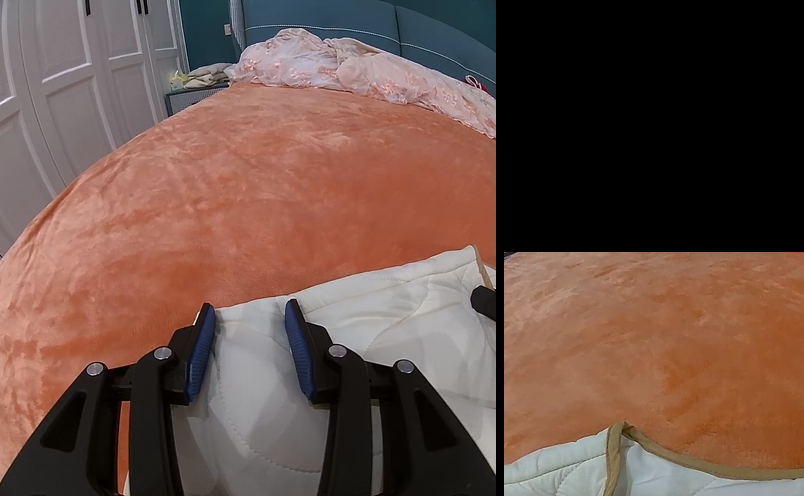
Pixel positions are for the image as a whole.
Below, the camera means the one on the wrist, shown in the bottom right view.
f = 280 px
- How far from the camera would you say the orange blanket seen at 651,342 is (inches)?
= 8.1
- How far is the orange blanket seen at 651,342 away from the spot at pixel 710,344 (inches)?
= 1.7
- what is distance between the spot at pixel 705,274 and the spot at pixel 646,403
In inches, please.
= 8.2
